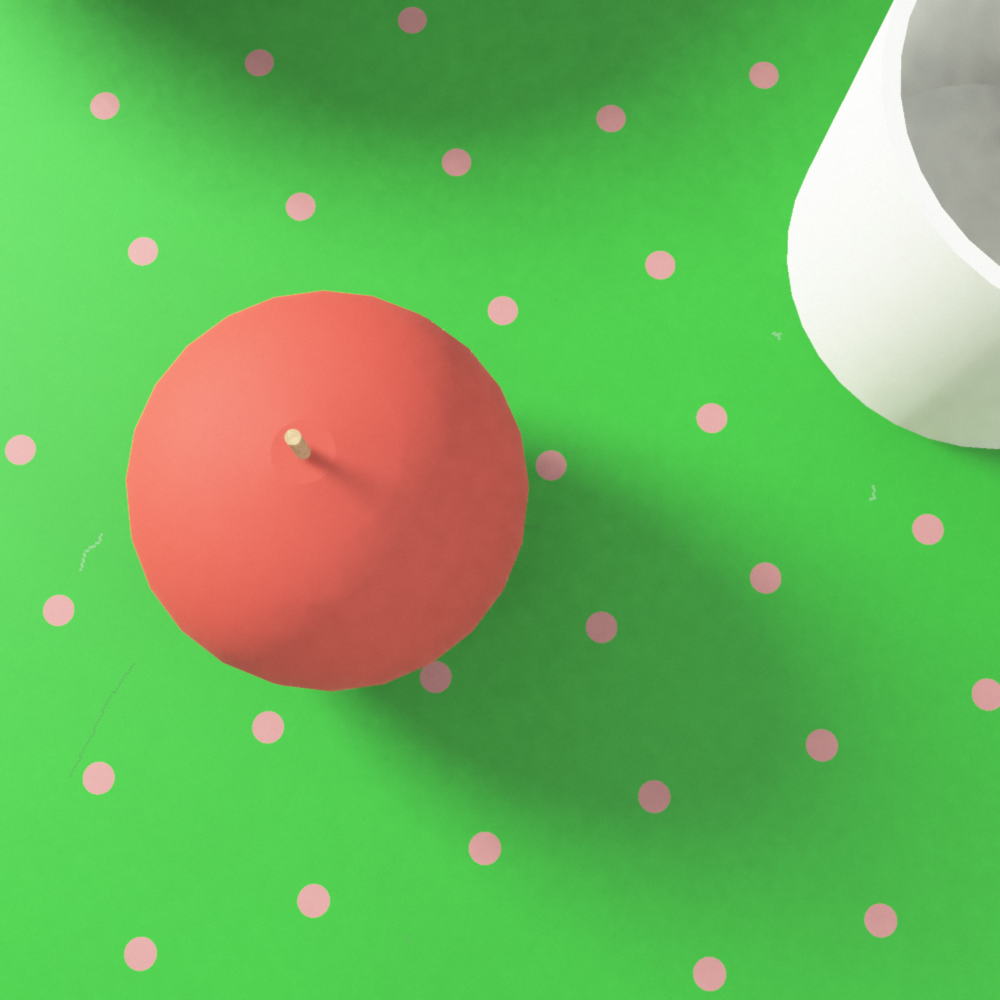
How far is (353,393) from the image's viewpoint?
0.716 feet

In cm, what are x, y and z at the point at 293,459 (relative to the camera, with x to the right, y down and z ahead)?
(-3.3, -0.6, 21.5)

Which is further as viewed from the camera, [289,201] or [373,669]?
[289,201]

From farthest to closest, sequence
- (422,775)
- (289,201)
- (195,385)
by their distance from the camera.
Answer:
(289,201) > (422,775) > (195,385)

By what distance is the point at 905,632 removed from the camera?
0.275 metres

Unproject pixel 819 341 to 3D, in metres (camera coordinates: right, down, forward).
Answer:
(0.066, -0.033, 0.281)

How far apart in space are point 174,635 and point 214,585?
0.201 ft

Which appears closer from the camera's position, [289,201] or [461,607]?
[461,607]

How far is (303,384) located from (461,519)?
1.32 inches

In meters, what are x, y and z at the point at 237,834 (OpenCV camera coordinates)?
(-0.052, 0.066, 0.269)

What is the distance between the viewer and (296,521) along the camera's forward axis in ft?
0.702

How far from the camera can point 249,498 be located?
0.705 feet

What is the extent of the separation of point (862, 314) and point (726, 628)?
0.222 ft

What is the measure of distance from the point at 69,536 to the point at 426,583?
0.317 feet

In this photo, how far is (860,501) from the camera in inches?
11.01

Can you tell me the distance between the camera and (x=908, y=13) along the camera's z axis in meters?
0.218

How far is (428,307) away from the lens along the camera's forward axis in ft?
0.946

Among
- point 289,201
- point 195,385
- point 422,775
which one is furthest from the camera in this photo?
point 289,201

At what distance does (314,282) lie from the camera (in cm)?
29.0

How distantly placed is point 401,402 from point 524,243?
0.084 m

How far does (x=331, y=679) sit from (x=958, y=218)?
163mm

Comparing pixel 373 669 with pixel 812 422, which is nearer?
pixel 373 669

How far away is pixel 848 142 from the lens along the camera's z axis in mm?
237
